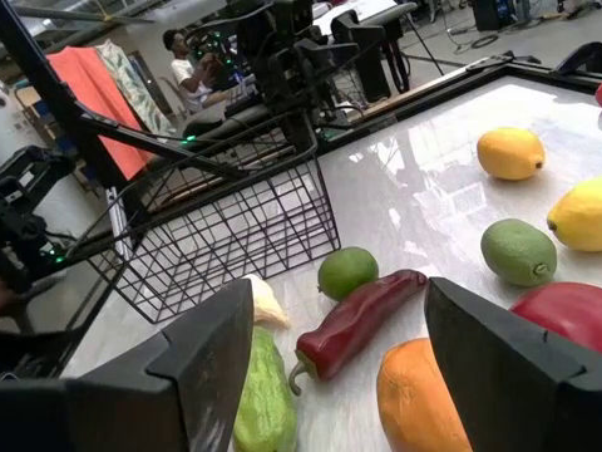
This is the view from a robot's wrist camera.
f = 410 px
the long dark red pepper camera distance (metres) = 0.290
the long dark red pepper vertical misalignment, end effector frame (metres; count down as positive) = 0.123
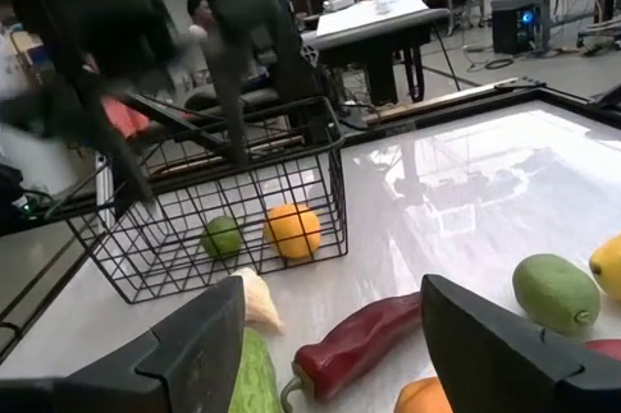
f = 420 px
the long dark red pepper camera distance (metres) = 0.260
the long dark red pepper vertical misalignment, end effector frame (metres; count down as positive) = 0.116
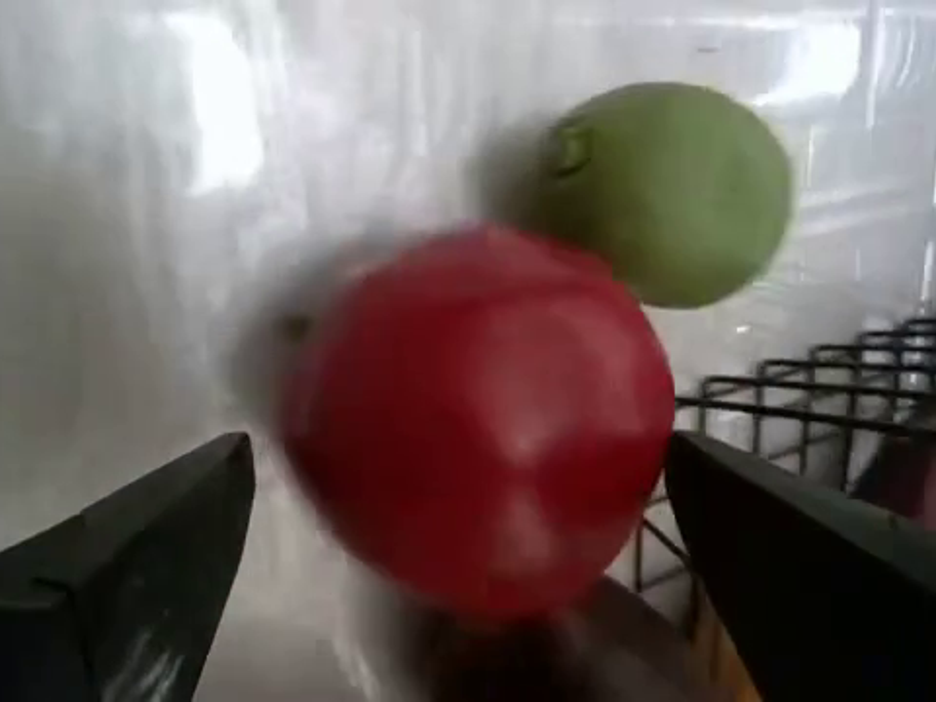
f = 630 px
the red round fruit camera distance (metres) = 0.090
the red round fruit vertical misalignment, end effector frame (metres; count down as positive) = -0.017
